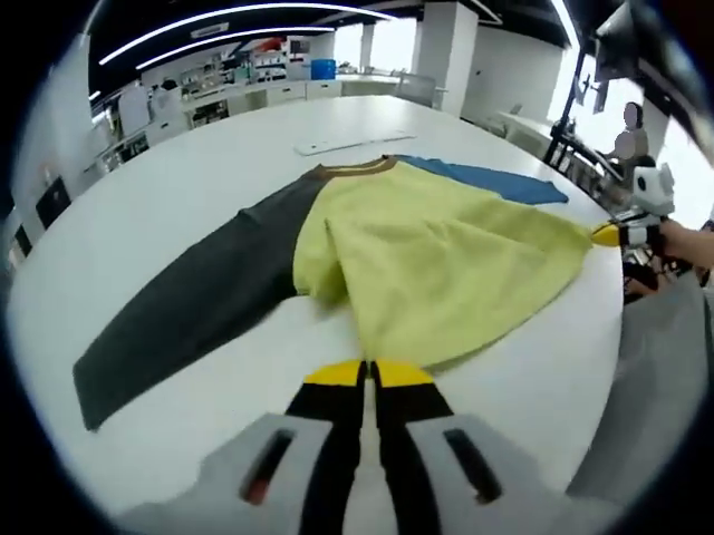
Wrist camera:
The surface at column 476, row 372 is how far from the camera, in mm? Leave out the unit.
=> 159
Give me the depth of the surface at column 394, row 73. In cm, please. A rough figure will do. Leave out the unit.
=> 352
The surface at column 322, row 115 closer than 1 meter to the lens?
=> Yes
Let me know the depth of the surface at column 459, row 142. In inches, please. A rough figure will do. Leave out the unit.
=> 21
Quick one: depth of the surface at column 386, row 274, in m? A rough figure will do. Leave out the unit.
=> 0.17
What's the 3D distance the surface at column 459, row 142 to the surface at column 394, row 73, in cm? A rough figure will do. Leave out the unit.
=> 458
